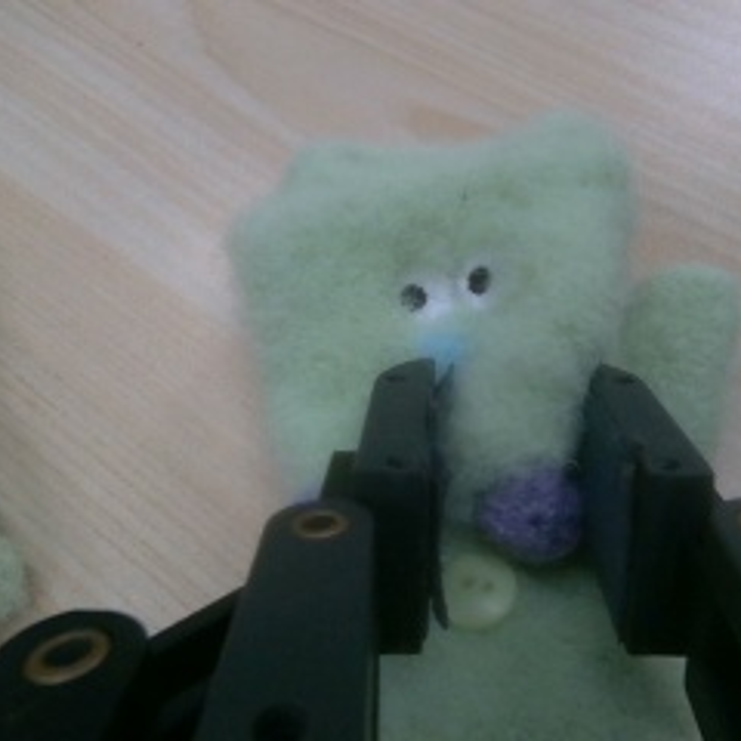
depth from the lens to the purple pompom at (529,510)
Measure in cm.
8.1

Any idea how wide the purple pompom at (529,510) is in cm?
1.2

